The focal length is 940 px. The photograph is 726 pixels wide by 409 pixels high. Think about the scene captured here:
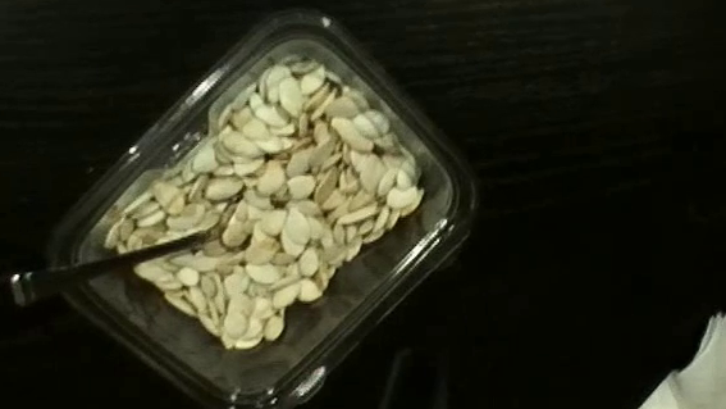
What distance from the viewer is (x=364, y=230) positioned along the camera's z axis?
54.2cm

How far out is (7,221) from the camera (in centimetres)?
53.2

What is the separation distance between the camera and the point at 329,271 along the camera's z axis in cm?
53.9

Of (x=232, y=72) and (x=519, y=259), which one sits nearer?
(x=232, y=72)

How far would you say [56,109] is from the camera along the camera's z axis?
1.716ft

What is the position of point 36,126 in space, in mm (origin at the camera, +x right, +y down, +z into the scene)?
(-165, -39, 524)

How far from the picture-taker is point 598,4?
1.762ft

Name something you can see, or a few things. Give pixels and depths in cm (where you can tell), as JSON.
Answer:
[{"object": "partly buried utensil", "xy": [105, 267], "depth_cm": 51.5}, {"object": "clear container", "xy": [355, 307]}]

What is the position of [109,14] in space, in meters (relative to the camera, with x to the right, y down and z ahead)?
(-0.126, -0.095, 0.517)

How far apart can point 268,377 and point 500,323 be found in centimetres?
14.2

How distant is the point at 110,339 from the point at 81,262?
0.05 m

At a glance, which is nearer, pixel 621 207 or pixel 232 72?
pixel 232 72

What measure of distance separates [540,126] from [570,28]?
5.8 cm

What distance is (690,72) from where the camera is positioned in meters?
0.55

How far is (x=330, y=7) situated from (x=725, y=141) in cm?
25.0

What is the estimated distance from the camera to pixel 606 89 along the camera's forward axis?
1.795ft

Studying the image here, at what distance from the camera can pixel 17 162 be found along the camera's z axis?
52.6 cm
